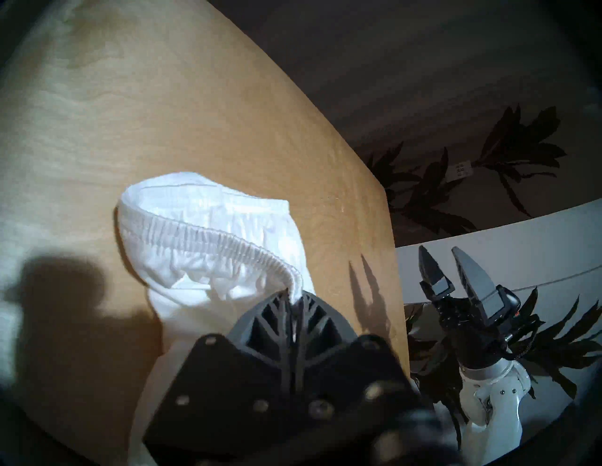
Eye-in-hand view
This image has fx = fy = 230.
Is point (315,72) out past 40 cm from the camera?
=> Yes
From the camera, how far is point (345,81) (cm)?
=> 87.9 cm
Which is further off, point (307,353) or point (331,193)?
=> Point (331,193)
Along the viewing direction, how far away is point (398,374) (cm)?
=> 6.0 cm
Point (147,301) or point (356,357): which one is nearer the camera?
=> Point (356,357)
